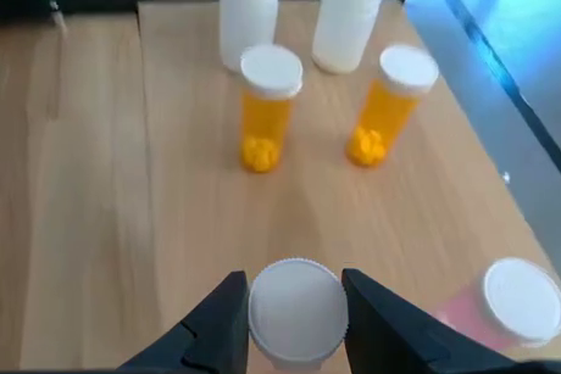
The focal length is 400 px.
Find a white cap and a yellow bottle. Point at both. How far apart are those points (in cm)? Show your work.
White cap: at (298, 311), depth ≈ 9.4 cm
Yellow bottle: at (404, 83), depth ≈ 16.7 cm
Offset across the image ≈ 9.5 cm
Depth offset = 16.7 - 9.4 = 7.3 cm
Straight-line distance = √(offset across the image² + depth offset²) = √(9.5² + 7.3²) = 12.0 cm
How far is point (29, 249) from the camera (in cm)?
33.0
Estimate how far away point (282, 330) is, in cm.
9.2
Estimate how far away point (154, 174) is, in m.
0.20
